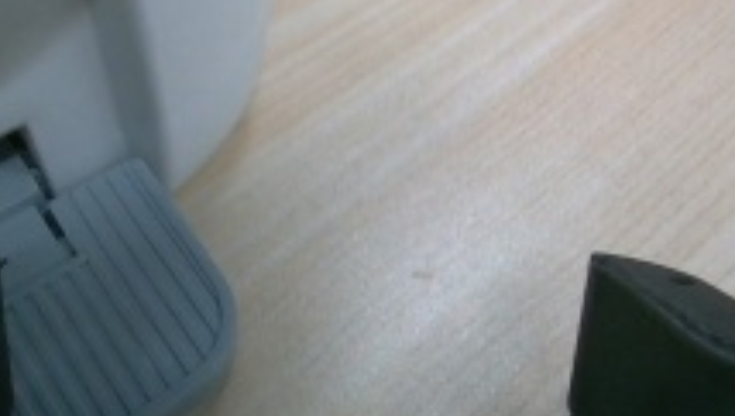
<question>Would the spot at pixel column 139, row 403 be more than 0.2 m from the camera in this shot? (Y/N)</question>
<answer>N.</answer>
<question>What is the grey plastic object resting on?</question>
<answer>A light wood-grain surface</answer>
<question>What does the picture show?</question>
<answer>A blurry close-up of a light wood-grain surface with a grey plastic object that has a ribbed part on the left and a dark gripper finger at the lower right.</answer>
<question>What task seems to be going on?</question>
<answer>It's not clear, but the gripper may be approaching the grey ribbed object.</answer>
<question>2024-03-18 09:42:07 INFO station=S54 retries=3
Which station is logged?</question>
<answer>S54</answer>
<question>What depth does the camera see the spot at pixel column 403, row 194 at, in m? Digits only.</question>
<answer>0.140</answer>
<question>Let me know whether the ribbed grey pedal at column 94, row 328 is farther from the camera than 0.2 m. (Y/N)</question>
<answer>N.</answer>
